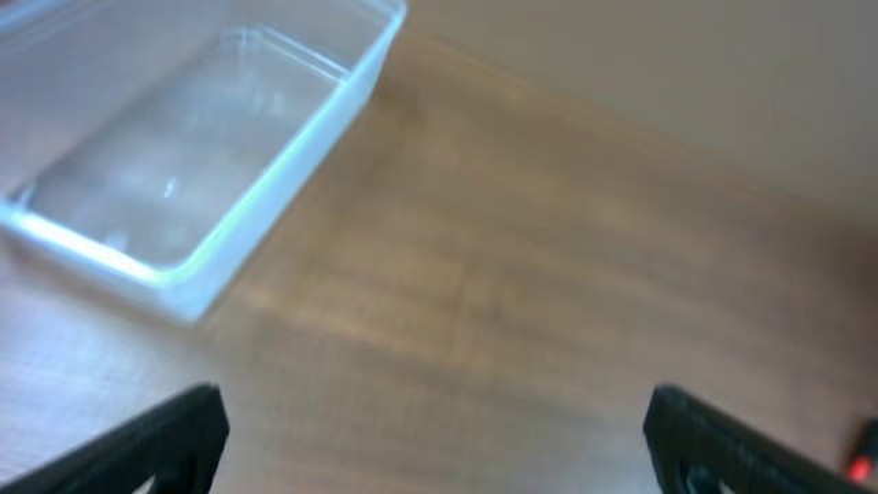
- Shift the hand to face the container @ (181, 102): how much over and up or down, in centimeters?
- Left: 23.2 cm, then up: 1.6 cm
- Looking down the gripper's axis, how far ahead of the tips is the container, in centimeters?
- 34.0 cm
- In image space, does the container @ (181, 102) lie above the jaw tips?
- Yes
